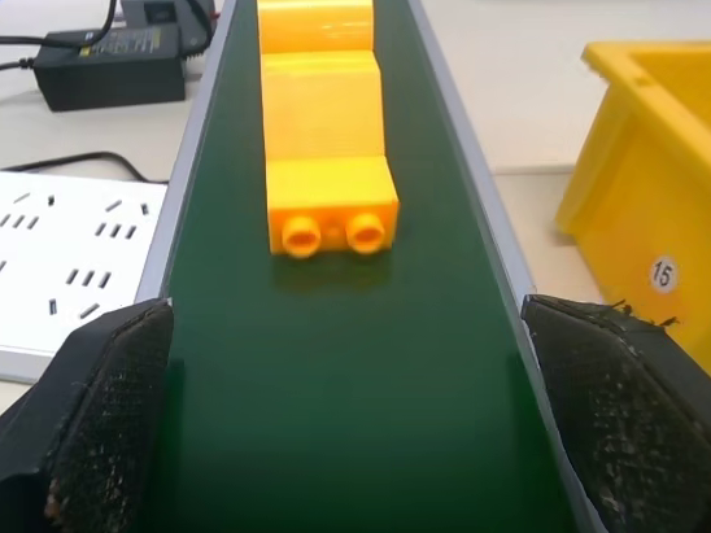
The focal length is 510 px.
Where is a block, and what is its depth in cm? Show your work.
Location: (330, 205)
Edge pixels: (267, 209), (397, 204)
Size in the image = √((397 - 267)² + (209 - 204)²) = 130 px
Real size ≈ 3.0 cm
Depth = focal length · real size / size in the image = 510 · 3.0 / 130 = 11.8 cm
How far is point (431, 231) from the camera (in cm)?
14.1
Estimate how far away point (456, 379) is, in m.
0.109
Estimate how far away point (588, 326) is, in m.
0.080
